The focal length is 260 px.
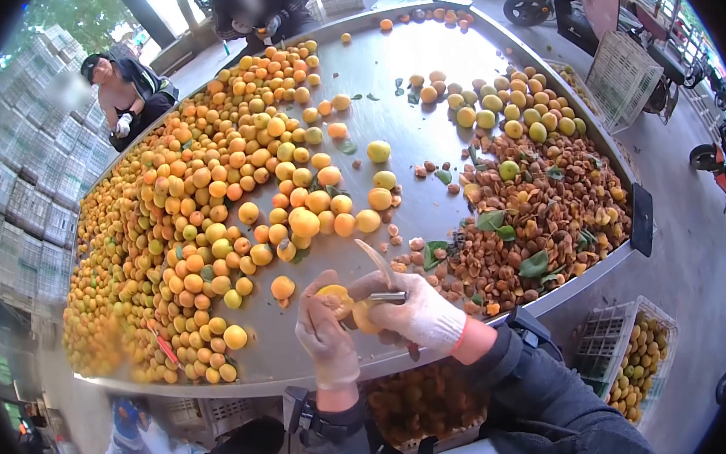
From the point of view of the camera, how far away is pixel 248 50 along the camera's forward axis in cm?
106.7

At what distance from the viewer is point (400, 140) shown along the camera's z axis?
0.564 meters

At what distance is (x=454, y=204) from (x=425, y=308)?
0.909 ft

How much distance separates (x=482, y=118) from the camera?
1.693 feet

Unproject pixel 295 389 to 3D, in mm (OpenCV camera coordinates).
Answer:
(-89, 217, 294)

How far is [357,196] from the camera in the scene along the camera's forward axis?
543mm

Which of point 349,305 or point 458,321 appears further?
point 349,305

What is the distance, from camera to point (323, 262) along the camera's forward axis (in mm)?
505

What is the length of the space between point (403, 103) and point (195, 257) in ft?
2.011

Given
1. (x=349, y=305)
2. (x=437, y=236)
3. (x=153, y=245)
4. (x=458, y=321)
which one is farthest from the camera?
(x=153, y=245)

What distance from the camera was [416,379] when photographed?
0.552 meters

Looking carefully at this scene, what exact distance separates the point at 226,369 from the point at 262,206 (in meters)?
0.374

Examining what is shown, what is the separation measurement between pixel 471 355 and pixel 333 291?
179 mm

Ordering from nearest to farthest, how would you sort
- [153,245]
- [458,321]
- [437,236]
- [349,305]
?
[458,321], [349,305], [437,236], [153,245]

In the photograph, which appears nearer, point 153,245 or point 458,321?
point 458,321

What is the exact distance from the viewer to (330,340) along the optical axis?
0.866 feet

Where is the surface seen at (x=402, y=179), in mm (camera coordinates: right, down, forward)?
(81, -99, 533)

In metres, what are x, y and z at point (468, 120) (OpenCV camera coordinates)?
(0.234, -0.238, 0.516)

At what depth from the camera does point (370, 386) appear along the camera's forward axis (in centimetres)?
60.4

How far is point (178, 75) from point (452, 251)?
342.9 cm

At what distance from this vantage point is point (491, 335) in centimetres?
25.4

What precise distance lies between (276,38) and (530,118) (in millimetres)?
1145

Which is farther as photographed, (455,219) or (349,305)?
(455,219)
